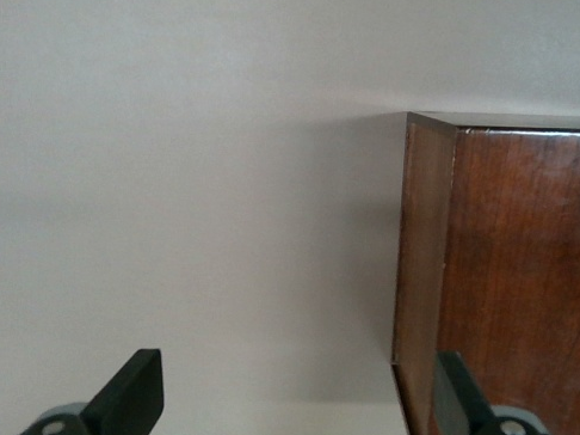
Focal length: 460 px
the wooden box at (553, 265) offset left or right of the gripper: Right 0.196 m
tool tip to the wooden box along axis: 0.215 m
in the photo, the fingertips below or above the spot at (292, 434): Above
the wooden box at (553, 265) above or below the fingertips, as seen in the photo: Above
